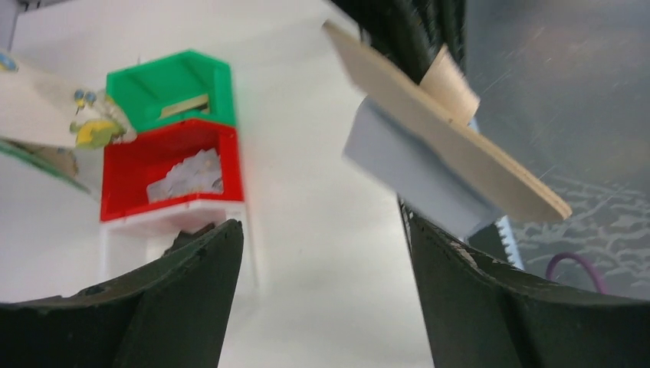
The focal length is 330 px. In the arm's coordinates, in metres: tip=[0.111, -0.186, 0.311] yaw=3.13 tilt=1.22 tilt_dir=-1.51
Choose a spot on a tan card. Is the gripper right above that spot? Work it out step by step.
Tan card: at (484, 165)
Where the gripper would land: (374, 274)
Error right in the image ≈ 0.061 m
Error up in the image ≈ 0.011 m
Image right, in the arm's axes = (cos(yaw), sin(yaw)) = (cos(3.13), sin(3.13)) = (-1.000, 0.012)
Image up, in the arm's axes = (-sin(yaw), cos(yaw)) = (-0.012, -1.000)
Move = error right × image right + error up × image up = 0.061 × (-1.000, 0.012) + 0.011 × (-0.012, -1.000) = (-0.061, -0.010) m
Target = tip + move = (0.111, -0.186) + (-0.061, -0.010) = (0.050, -0.196) m
Distance to move = √((-0.061)² + (-0.010)²) = 0.062 m
Lined up (within 0.02 m)? 0.062 ≥ 0.02, so no
